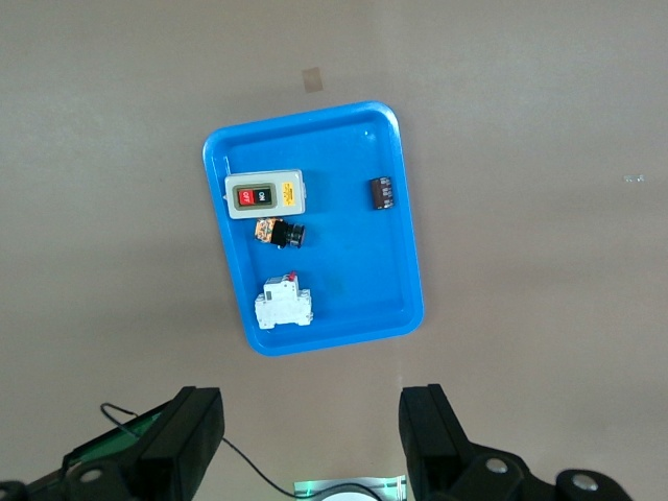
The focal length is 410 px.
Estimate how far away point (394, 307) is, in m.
0.614
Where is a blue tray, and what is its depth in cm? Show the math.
Location: (356, 261)
Edges: (295, 115), (337, 344)
Size in the image = √((337 - 295)² + (344 - 115)²) = 233 px
Actual size ≈ 32.8 cm
Depth = focal length × actual size / size in the image = 410 × 32.8 / 233 = 57.7 cm
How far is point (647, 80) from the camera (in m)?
0.544
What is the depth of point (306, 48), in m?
0.530
